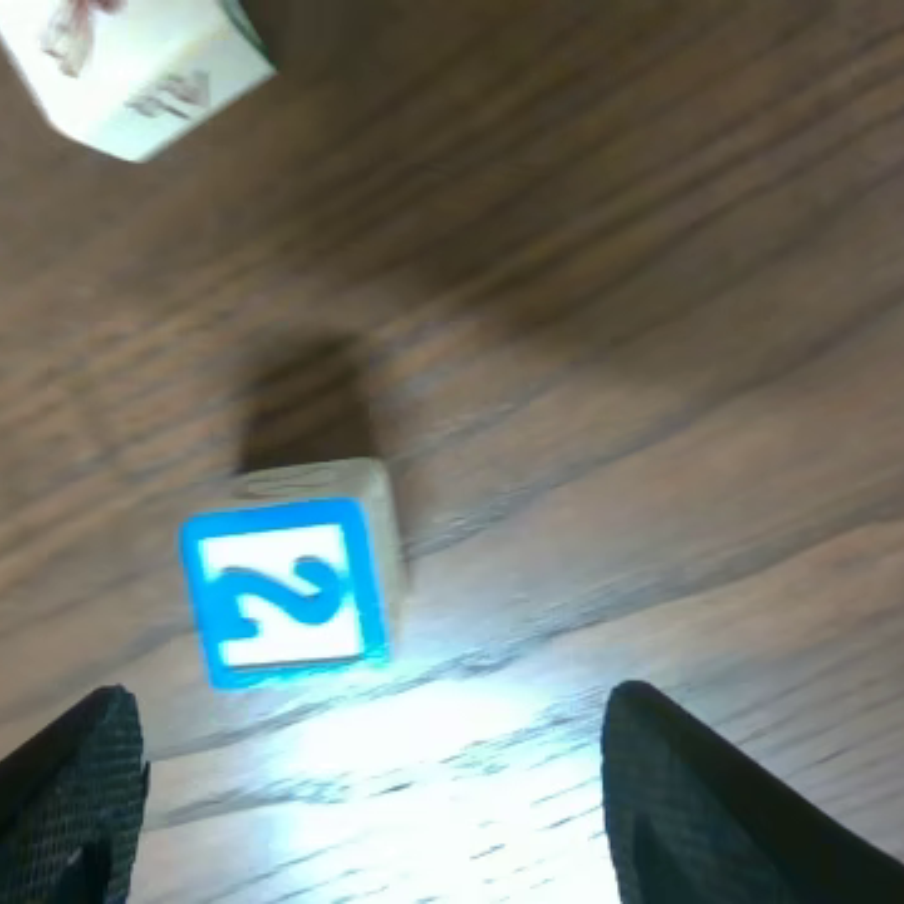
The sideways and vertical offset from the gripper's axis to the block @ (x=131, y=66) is 34 mm left and 73 mm up.
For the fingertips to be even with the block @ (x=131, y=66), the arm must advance 59 mm.
